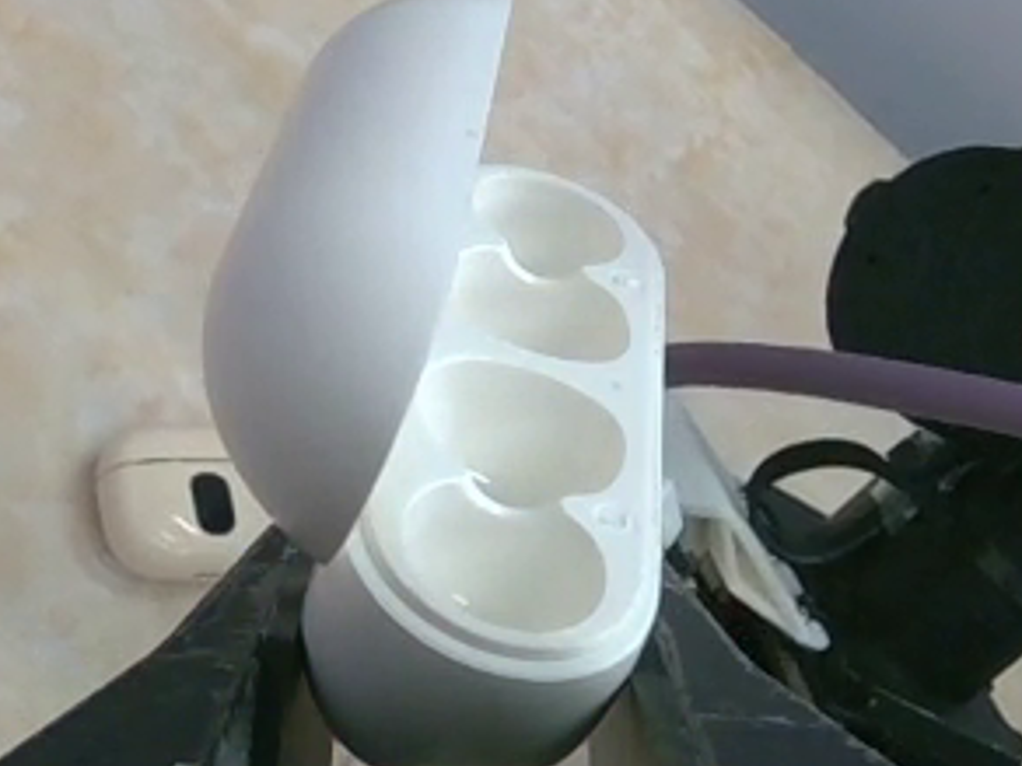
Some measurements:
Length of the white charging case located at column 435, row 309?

~5.7 centimetres.

